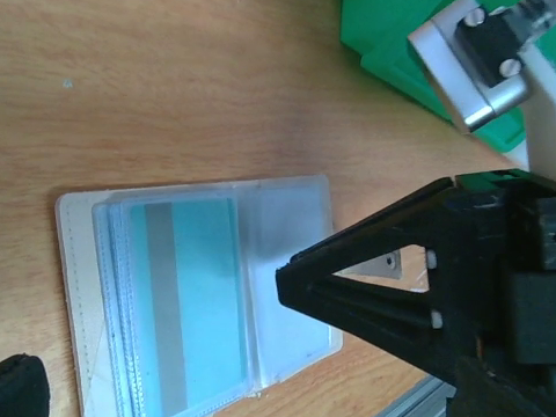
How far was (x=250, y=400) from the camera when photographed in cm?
22.2

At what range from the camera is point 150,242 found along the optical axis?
0.172m

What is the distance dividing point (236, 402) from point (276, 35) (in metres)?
0.188

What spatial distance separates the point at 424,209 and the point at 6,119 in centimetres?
13.9

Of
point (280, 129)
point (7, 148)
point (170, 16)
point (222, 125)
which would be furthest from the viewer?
point (280, 129)

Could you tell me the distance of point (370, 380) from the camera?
12.04 inches

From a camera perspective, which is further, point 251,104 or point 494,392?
point 251,104

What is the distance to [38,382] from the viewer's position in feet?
0.284

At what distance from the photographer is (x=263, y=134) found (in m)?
0.233

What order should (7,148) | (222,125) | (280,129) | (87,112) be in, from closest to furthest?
(7,148) < (87,112) < (222,125) < (280,129)

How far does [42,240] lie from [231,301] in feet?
0.282

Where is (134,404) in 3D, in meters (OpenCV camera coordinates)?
(-0.054, 0.074, 0.165)

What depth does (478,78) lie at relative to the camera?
0.487ft

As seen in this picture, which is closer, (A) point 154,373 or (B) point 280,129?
(A) point 154,373

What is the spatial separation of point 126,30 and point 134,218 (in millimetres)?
74

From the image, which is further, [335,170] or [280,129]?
[335,170]

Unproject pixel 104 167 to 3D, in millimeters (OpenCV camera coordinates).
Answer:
(-65, -16, 167)

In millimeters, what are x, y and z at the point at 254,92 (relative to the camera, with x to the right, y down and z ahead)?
(-12, -58, 229)

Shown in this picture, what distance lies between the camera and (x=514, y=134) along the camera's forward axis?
1.367 feet

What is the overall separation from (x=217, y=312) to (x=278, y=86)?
0.402ft

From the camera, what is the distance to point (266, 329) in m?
0.220

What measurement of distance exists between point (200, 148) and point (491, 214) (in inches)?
4.70

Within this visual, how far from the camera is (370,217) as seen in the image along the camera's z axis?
0.197m
